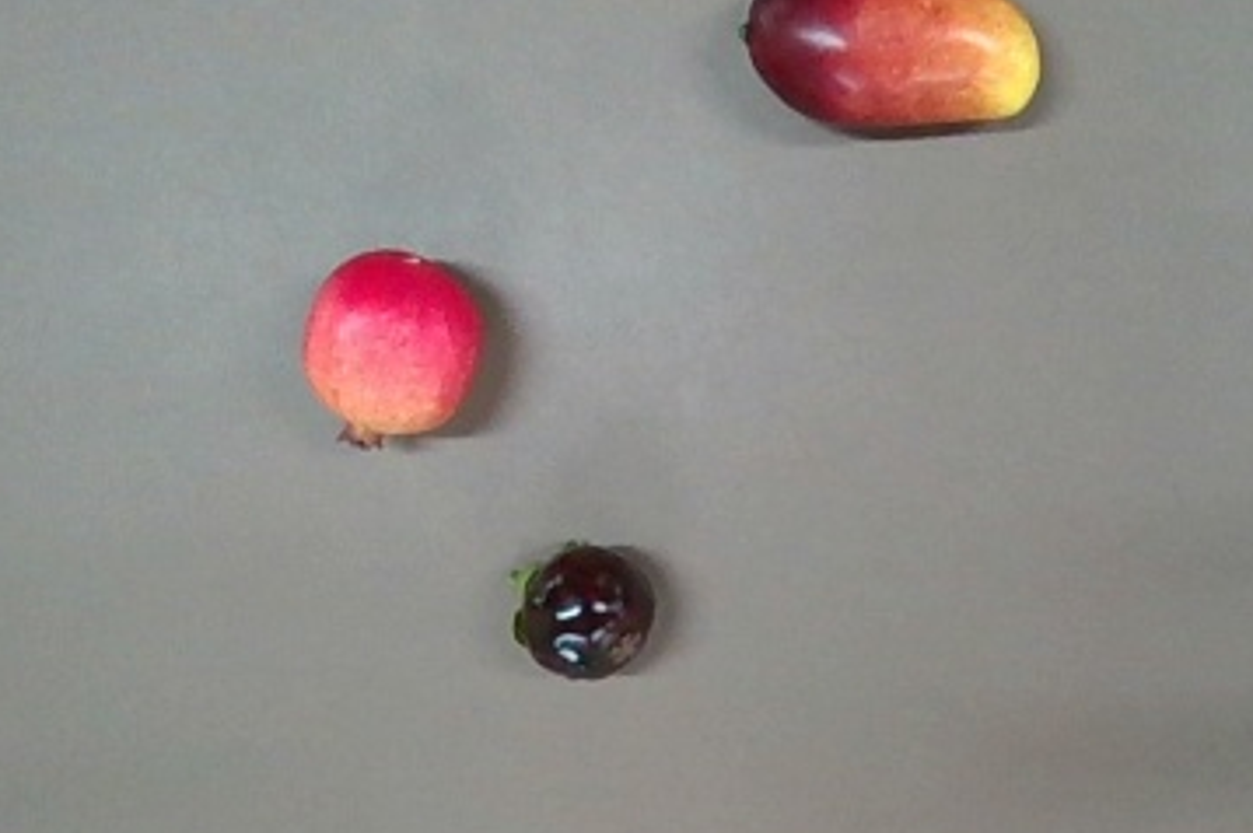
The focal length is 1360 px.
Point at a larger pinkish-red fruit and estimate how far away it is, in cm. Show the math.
Location: (393, 334)
Edge pixels: (344, 262), (440, 421)
Size in pixels = √((440 − 344)² + (421 − 262)²) = 186 px
Real size ≈ 7.6 cm
Depth = focal length × real size / size in pixels = 1360 × 7.6 / 186 = 55.6 cm
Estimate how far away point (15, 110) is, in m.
0.62
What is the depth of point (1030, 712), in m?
0.64
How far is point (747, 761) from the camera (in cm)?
65.6
